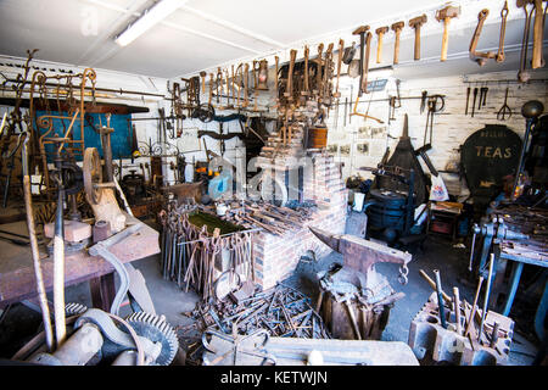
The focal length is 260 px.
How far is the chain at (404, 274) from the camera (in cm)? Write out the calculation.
Opposite edges: (404, 264), (403, 285)
Real size parallel to the image plane ~ 21.0 cm
Size in pixels = sqrt((404 - 403)**2 + (285 - 264)**2) = 21 px
Distance from the camera = focal length * real size / size in pixels = 260 * 21.0 / 21 = 260.0 cm
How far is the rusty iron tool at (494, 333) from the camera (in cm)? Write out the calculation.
Opposite edges: (496, 322), (493, 347)
Real size parallel to the image plane ~ 16.4 cm
Size in pixels = sqrt((496 - 493)**2 + (347 - 322)**2) = 25 px
Distance from the camera = focal length * real size / size in pixels = 260 * 16.4 / 25 = 170.6 cm
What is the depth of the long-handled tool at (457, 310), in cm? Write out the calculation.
Opposite edges: (455, 287), (459, 334)
Real size parallel to the image plane ~ 34.2 cm
Size in pixels = sqrt((459 - 455)**2 + (334 - 287)**2) = 47 px
Distance from the camera = focal length * real size / size in pixels = 260 * 34.2 / 47 = 189.2 cm
